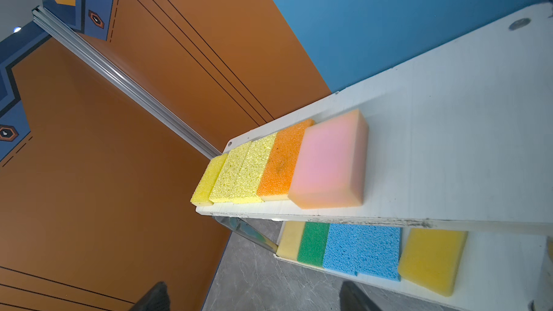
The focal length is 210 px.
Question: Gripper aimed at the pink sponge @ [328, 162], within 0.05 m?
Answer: Nope.

